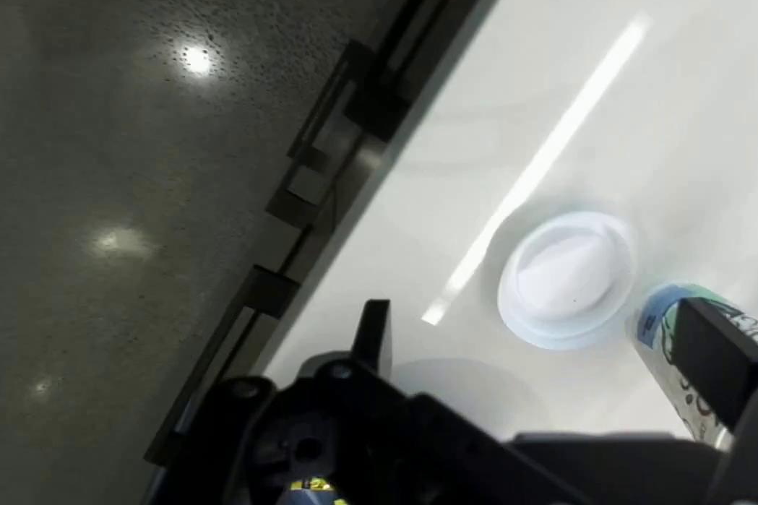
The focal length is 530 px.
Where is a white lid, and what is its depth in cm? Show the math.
Position in the image: (569, 269)
Endpoints: (521, 338), (614, 218)
Size in the image = √((614 − 521)² + (338 − 218)²) = 152 px
Real size ≈ 9.6 cm
Depth = focal length × real size / size in the image = 530 × 9.6 / 152 = 33.5 cm
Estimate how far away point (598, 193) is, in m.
0.319
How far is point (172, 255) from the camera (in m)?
1.174
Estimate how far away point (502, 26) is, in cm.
27.1
